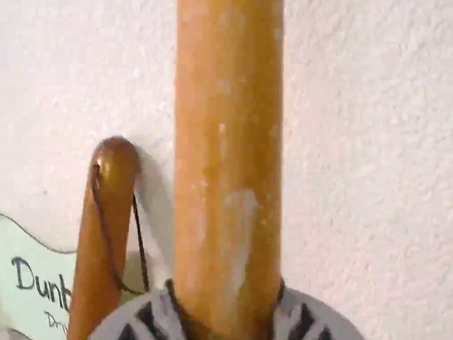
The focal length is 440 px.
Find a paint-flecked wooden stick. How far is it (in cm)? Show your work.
Pixel: (228, 6)
Endpoints: (175, 122), (281, 124)
Apparent size = √((281 − 175)² + (124 − 122)²) = 106 px
Physical size ≈ 2.2 cm
Depth = focal length × physical size ÷ apparent size = 440 × 2.2 ÷ 106 = 9.1 cm
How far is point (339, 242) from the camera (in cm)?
25.1
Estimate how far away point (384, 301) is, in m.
0.246
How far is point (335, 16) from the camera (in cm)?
22.3
